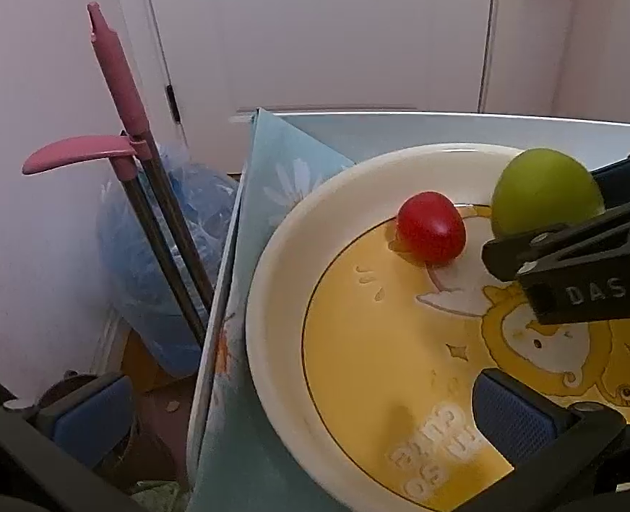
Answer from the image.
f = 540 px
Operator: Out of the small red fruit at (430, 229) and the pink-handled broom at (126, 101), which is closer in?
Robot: I'd say the small red fruit.
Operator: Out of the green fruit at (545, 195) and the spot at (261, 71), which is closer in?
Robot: I'd say the green fruit at (545, 195).
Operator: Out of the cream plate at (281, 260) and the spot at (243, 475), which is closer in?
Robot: I'd say the spot at (243, 475).
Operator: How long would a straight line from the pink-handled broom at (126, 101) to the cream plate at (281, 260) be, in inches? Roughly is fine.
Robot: approx 9 inches
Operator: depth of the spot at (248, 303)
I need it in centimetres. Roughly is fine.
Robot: The depth is 21 centimetres.
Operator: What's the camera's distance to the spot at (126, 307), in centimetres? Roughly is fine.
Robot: I'd estimate 91 centimetres.
